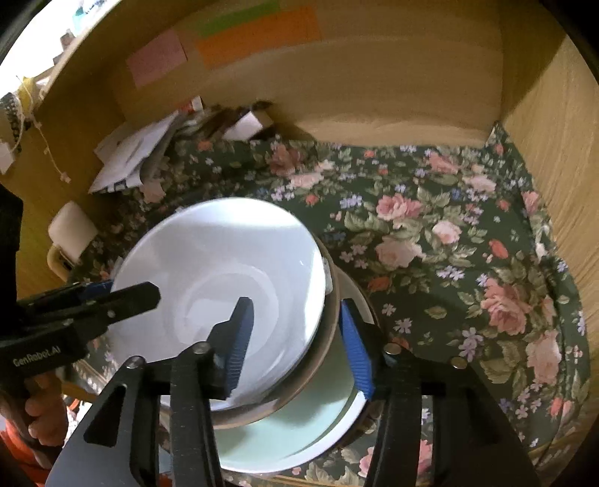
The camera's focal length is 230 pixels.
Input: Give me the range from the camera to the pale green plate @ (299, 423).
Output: 4.7 inches
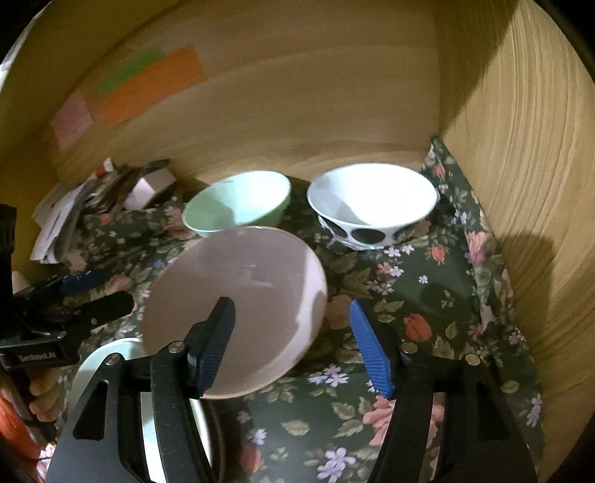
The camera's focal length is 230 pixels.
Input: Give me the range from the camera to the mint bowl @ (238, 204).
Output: 13.6 inches
